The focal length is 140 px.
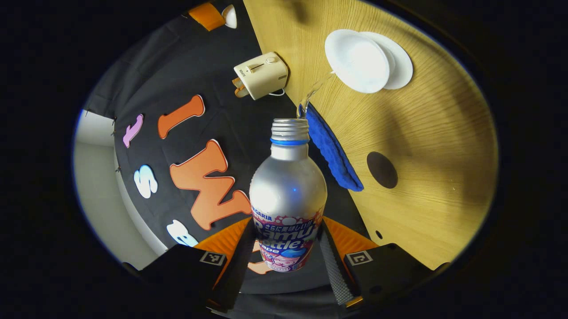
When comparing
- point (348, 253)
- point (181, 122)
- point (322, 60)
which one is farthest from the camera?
point (181, 122)

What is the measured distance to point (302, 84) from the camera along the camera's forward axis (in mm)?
383

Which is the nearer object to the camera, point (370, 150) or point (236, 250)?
point (236, 250)

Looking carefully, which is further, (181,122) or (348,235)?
(181,122)

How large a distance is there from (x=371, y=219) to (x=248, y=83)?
28.64 inches

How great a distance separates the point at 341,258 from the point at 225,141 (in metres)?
0.593

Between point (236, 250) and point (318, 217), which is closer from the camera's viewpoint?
point (236, 250)

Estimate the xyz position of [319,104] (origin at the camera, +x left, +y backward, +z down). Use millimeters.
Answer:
(-105, -380, -191)

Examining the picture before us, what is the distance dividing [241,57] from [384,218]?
88.7cm

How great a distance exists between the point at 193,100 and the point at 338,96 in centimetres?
58.1

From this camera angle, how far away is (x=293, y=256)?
0.343ft

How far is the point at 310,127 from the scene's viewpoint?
0.490 meters

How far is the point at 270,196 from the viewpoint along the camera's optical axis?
3.55 inches

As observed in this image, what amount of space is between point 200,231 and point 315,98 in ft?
2.781

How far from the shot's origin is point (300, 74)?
1.111ft

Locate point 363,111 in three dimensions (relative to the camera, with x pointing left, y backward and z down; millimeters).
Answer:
(-146, -215, -104)

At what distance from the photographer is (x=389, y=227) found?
31.6cm

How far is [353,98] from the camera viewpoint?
0.219 meters

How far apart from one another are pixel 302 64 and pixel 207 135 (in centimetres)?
49.4

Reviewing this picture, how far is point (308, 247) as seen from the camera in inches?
4.27

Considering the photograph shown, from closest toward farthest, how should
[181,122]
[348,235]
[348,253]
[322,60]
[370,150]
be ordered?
[348,253], [348,235], [322,60], [370,150], [181,122]

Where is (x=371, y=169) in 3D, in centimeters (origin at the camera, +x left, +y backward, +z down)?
(-21.9, -30.8, 2.4)

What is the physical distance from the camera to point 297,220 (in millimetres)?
90
